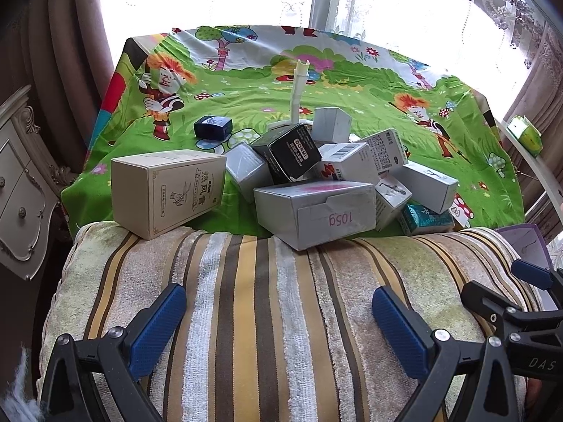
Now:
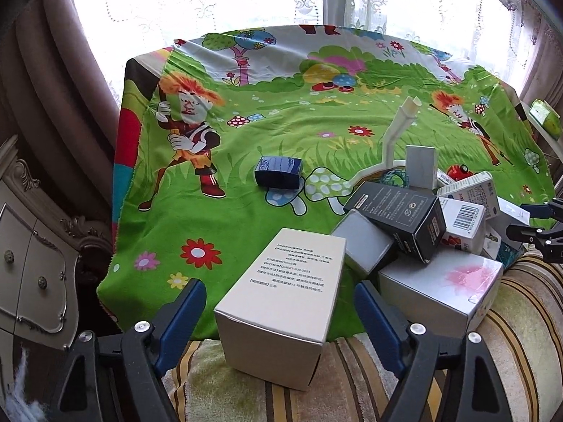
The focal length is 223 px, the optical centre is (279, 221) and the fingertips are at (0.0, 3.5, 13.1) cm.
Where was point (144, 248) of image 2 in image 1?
[101, 162]
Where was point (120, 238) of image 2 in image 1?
[89, 161]
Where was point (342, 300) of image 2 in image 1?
[225, 215]
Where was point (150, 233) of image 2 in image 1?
[108, 154]
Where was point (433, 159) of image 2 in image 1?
[336, 117]
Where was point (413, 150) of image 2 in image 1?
[321, 110]
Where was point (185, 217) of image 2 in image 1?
[133, 146]
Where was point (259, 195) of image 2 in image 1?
[192, 141]
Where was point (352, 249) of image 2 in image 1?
[231, 166]
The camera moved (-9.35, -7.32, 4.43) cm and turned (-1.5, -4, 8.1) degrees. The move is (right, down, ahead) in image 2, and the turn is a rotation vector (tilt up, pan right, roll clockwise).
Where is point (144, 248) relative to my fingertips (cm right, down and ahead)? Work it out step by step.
In image 1: (101, 162)
Lens distortion: too large to triangulate
Estimated depth ≈ 17.4 cm
Right of the camera ≈ -12.2 cm
Down from the camera ≈ 2.5 cm
Offset = (right, down, depth) − fingertips = (-12.2, 2.5, 17.4) − (0.0, 3.5, 13.1) = (-12.2, -1.0, 4.3) cm
Between the fingers? no
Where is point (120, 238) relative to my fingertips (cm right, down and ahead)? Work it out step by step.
In image 1: (89, 161)
Lens distortion: too large to triangulate
Estimated depth ≈ 19.8 cm
Right of the camera ≈ -17.3 cm
Down from the camera ≈ 1.9 cm
Offset = (right, down, depth) − fingertips = (-17.3, 1.9, 19.8) − (0.0, 3.5, 13.1) = (-17.3, -1.6, 6.7) cm
Between the fingers? no
